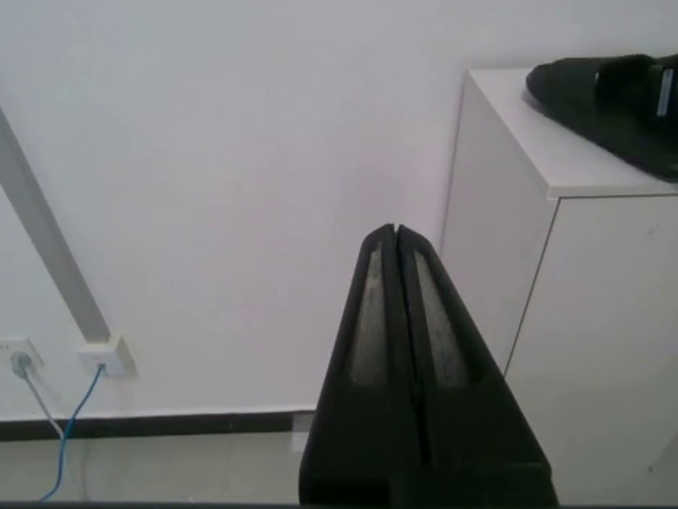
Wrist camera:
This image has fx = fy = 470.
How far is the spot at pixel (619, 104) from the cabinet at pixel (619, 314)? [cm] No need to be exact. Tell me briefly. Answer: Around 17 cm.
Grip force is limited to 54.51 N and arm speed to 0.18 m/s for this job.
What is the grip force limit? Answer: The grip force limit is 54.51 N.
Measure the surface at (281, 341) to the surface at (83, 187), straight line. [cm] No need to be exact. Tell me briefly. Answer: roughly 37 cm
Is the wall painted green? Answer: No, the wall is white.
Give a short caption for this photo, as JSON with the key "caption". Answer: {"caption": "A black gripper in front of a white wall and a white cabinet"}
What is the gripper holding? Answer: The gripper isn't holding anything.
